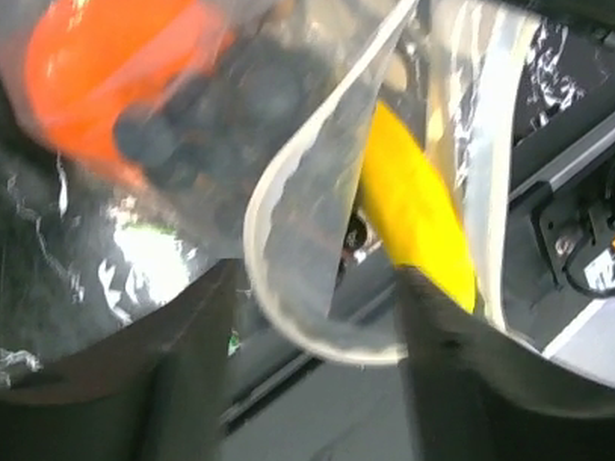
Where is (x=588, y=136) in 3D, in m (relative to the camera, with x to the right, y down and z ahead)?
(0.230, -0.077, 0.470)

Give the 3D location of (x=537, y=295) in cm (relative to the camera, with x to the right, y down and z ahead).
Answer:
(17.9, 5.0, 45.6)

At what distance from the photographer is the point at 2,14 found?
0.262 metres

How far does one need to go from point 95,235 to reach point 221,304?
191 mm

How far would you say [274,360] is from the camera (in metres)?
0.357

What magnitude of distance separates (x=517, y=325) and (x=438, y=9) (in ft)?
1.108

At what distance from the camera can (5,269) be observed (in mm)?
278

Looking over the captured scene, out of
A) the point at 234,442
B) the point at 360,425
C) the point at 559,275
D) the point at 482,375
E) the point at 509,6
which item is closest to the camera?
the point at 482,375

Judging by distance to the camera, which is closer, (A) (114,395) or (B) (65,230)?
(A) (114,395)

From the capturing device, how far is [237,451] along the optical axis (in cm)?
34.8

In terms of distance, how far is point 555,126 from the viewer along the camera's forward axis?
0.451 metres

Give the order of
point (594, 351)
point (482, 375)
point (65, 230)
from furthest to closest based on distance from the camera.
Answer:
point (594, 351), point (65, 230), point (482, 375)

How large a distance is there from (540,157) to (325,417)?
9.99 inches

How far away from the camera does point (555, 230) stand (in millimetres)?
449

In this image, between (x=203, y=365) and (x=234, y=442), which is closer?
(x=203, y=365)

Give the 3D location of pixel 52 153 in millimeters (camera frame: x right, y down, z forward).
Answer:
(-121, -37, 281)

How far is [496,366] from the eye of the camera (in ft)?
0.274

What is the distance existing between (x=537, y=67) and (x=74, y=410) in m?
0.445

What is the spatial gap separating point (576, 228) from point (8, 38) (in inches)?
16.11

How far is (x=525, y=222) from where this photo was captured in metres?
0.441

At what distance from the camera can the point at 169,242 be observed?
1.031ft

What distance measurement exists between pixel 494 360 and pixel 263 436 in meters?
0.293

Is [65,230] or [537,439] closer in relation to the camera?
[537,439]
